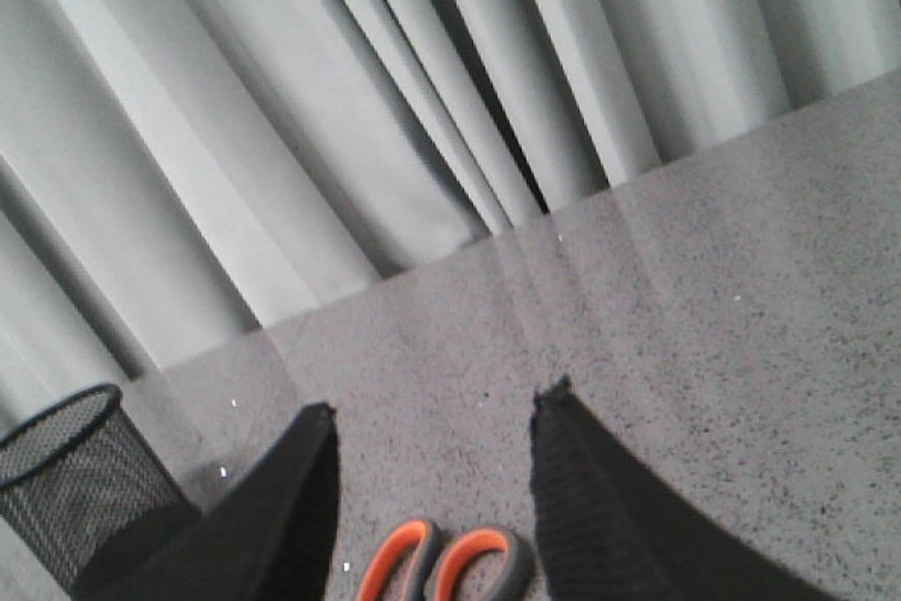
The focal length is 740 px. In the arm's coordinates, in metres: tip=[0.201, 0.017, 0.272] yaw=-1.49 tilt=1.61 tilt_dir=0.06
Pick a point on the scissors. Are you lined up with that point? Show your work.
Scissors: pixel (448, 586)
Spot straight below the gripper: below the picture
Error right in the picture ≈ -0.070 m
Error up in the picture ≈ 0.147 m
Picture right, in the arm's axes = (cos(yaw), sin(yaw)) = (cos(-1.49), sin(-1.49)) = (0.081, -0.997)
Picture up, in the arm's axes = (-sin(yaw), cos(yaw)) = (0.997, 0.081)
Move = error right × picture right + error up × picture up = -0.070 × (0.081, -0.997) + 0.147 × (0.997, 0.081) = (0.141, 0.082) m
Goal = tip + move = (0.201, 0.017) + (0.141, 0.082) = (0.342, 0.099) m
Length of the move = √(0.141² + 0.082²) = 0.163 m
Lined up (within 0.02 m)? 0.163 ≥ 0.02, so no
